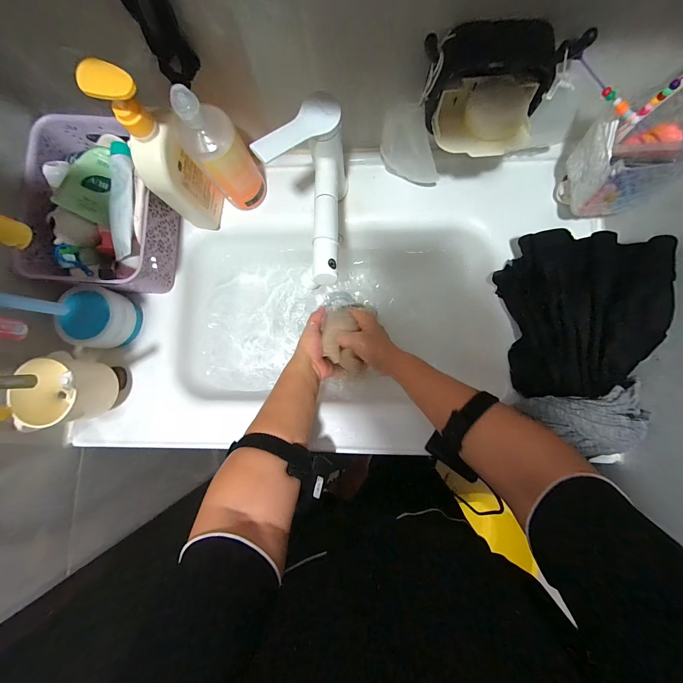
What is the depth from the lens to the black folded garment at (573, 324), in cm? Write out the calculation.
Opposite edges: (491, 278), (675, 278)
Actual span across the view ≈ 24.2 cm
Span in the image = 675 − 491 = 184 px
Focal length ≈ 300 px
Distance = focal length × actual span ÷ span in the image = 300 × 24.2 ÷ 184 = 39.5 cm
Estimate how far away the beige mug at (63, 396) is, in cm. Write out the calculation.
Opposite edges: (5, 401), (117, 376)
Actual span across the view ≈ 15.6 cm
Span in the image = √((117 − 5)² + (401 − 376)²) = 115 px
Distance = focal length × actual span ÷ span in the image = 300 × 15.6 ÷ 115 = 40.7 cm
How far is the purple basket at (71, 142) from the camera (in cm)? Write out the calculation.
Opposite edges: (96, 115), (96, 283)
Actual span across the view ≈ 25.4 cm
Span in the image = 283 − 115 = 168 px
Distance = focal length × actual span ÷ span in the image = 300 × 25.4 ÷ 168 = 45.4 cm
